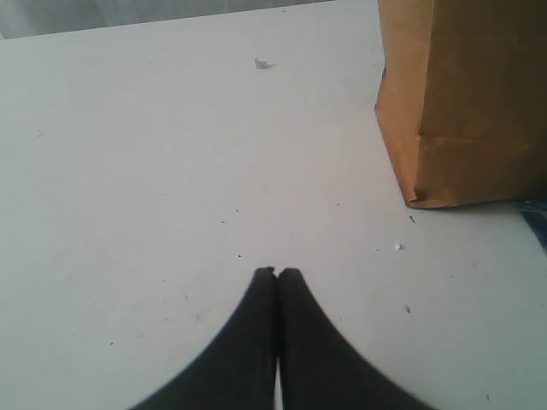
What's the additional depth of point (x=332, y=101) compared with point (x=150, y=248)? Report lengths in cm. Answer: 13.2
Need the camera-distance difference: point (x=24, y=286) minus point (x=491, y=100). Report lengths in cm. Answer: 5.6
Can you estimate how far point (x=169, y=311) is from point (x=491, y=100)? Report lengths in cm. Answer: 23.8
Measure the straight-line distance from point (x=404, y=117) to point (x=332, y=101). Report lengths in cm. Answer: 15.3
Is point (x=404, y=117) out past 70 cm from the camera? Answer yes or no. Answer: No.
